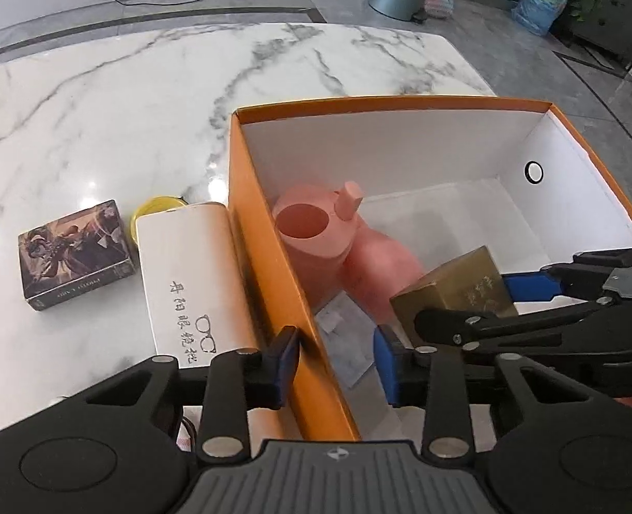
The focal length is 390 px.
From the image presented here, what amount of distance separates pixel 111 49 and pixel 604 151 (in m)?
1.843

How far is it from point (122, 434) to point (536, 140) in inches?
15.67

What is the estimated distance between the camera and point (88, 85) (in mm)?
355

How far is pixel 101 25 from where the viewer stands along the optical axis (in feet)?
3.599

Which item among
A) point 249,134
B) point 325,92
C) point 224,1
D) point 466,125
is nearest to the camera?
point 249,134

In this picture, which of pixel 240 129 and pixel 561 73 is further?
pixel 561 73

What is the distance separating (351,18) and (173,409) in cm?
166.4

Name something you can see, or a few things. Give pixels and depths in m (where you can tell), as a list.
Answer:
- orange box (258, 229)
- dark card box (75, 255): 0.236 m
- white glasses case (196, 275)
- yellow round lid (157, 208)
- table (77, 131): 0.319 m

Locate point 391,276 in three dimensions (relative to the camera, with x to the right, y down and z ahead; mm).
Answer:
(50, 13, 251)

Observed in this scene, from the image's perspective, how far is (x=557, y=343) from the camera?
12.2cm

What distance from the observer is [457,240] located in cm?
33.5

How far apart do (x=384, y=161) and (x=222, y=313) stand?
6.65 inches

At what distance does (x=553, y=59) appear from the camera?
5.794 feet

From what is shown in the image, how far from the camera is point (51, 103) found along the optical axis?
332 mm

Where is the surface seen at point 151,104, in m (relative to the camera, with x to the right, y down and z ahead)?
(-0.173, -0.156, 0.353)

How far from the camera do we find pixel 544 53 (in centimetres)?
177.7

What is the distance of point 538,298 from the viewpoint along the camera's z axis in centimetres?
20.9

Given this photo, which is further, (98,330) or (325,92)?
(325,92)
